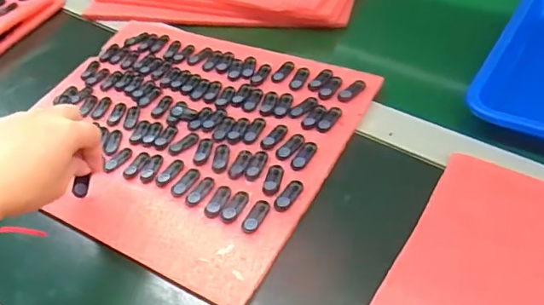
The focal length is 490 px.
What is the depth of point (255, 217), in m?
0.393
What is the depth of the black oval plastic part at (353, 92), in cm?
47.4
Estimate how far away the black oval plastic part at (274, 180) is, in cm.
41.8
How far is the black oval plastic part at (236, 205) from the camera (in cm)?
40.5
